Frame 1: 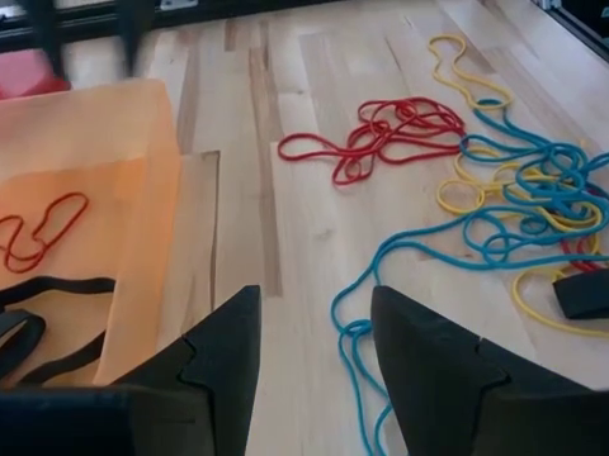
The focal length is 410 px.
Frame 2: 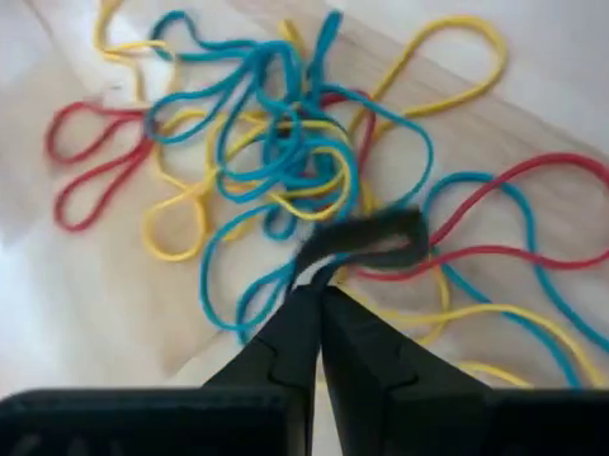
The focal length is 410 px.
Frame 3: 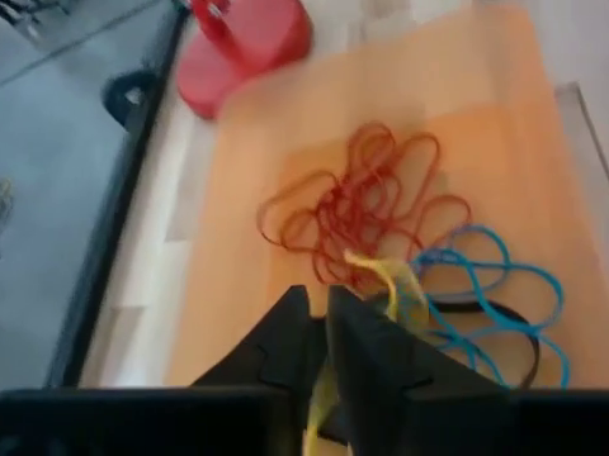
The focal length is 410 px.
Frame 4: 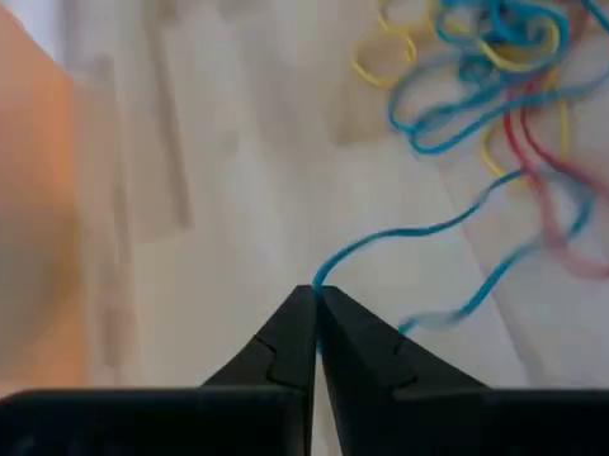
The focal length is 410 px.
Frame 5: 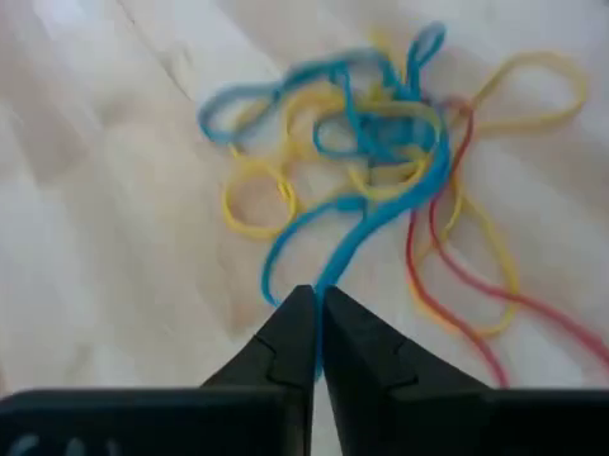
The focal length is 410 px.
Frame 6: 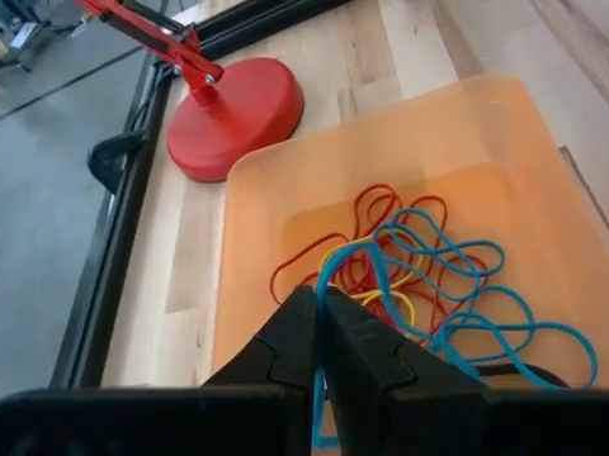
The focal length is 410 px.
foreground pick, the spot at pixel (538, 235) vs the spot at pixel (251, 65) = spot at pixel (538, 235)
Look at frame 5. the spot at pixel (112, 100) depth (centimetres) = 21.3
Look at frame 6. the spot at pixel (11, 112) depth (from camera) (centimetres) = 310.0
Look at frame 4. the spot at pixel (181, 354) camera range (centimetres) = 20.8
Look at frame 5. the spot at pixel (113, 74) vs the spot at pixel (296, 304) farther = spot at pixel (113, 74)
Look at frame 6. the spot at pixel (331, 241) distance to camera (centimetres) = 29.9
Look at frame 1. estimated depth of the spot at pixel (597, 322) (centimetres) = 22.7
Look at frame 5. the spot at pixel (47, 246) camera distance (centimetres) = 18.1
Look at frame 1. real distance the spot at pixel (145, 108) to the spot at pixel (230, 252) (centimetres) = 14.5
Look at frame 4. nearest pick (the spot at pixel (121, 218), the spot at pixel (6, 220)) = spot at pixel (6, 220)
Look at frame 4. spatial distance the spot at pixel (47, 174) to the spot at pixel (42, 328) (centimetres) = 9.6
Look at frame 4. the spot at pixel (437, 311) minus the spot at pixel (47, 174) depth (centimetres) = -5.5
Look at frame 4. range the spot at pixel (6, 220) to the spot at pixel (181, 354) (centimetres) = 11.1
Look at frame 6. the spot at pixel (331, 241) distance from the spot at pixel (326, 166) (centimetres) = 5.4
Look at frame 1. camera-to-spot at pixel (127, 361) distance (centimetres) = 19.3
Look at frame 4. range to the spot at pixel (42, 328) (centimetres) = 19.8
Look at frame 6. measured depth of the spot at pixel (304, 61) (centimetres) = 43.7
